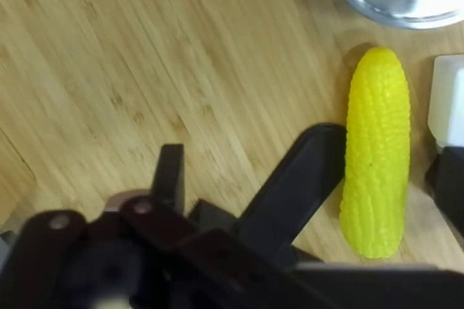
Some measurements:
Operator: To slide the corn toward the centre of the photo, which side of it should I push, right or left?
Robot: right
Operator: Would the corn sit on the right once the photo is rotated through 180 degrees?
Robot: no
